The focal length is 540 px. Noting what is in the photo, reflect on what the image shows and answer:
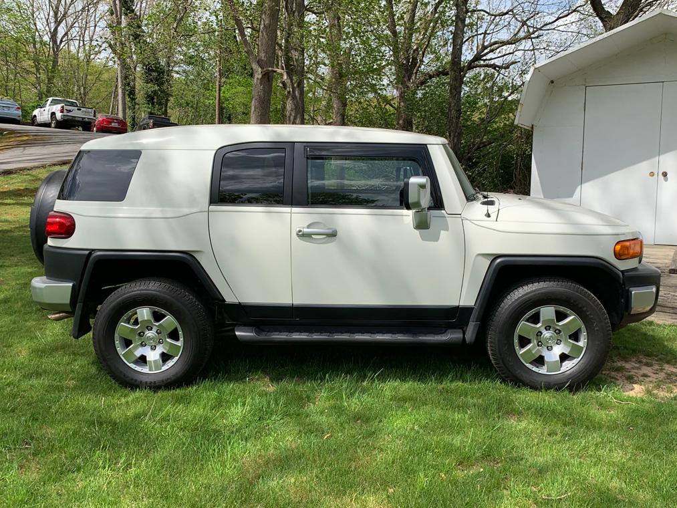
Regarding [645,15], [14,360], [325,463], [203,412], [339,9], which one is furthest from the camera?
[339,9]

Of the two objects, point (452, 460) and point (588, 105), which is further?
point (588, 105)

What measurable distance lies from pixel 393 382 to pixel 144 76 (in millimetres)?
34533

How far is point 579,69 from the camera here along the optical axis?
884cm

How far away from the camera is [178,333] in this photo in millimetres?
4035

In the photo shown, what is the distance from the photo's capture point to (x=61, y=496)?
273 centimetres

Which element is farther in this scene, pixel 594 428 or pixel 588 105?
pixel 588 105

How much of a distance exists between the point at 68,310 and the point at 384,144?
269 cm

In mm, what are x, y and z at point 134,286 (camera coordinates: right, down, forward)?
(-1522, 242, 3996)

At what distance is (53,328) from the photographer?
541cm

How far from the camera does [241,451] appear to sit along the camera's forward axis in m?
3.16

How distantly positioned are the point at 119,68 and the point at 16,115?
7.11 metres

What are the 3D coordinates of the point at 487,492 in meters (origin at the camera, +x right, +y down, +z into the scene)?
(0.77, 1.24, 2.78)

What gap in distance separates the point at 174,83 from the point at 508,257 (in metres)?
40.9

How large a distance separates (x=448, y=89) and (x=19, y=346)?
47.7 ft

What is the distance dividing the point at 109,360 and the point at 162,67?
113 feet

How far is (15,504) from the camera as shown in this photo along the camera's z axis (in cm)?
265

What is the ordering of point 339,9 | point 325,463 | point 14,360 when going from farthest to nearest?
point 339,9 > point 14,360 > point 325,463

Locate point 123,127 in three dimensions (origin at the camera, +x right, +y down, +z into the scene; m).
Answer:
(-12.27, -7.22, 30.53)

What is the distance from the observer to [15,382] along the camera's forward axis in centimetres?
411

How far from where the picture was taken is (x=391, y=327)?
159 inches

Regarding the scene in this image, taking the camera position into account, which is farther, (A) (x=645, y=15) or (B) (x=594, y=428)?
(A) (x=645, y=15)

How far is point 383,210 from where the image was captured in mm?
3934
